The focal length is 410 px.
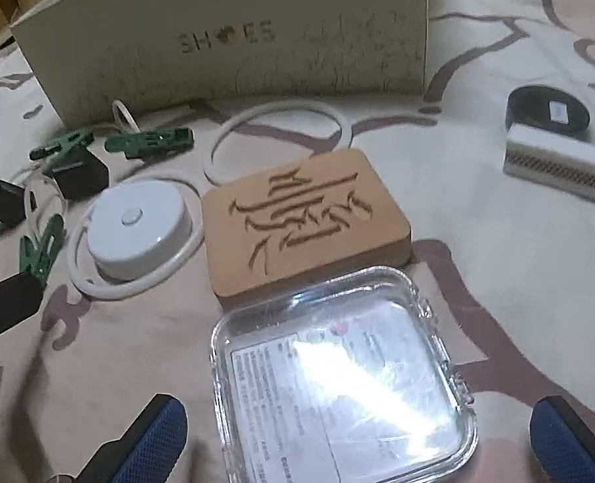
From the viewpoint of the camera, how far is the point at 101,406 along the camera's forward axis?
13.1cm

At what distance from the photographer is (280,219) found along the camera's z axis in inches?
6.13

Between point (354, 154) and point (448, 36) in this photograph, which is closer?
point (354, 154)

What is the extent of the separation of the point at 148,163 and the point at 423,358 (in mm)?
189

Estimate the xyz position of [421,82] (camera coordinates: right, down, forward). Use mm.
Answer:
(71, -98, 225)

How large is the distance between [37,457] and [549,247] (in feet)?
0.734

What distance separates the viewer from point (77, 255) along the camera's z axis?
18.6cm

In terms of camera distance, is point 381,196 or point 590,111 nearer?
point 381,196

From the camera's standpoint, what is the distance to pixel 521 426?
100 mm

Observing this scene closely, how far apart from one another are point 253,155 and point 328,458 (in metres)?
0.155

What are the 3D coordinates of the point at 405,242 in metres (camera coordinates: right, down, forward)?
(0.038, 0.000, 0.139)

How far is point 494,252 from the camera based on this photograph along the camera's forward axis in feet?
0.475

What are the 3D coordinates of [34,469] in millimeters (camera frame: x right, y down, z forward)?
(-108, 84, 117)

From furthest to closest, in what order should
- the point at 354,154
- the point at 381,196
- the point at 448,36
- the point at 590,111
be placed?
the point at 448,36 → the point at 590,111 → the point at 354,154 → the point at 381,196

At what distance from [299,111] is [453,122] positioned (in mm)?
90

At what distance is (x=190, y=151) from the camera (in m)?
0.227

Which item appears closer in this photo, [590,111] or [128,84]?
[590,111]

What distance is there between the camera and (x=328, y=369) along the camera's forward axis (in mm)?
123

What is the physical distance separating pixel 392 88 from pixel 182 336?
7.28 inches

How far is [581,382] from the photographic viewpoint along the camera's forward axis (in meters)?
0.104

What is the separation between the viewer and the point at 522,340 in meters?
0.119

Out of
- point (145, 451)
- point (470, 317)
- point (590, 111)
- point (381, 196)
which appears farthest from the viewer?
point (590, 111)

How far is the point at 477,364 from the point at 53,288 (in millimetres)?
190
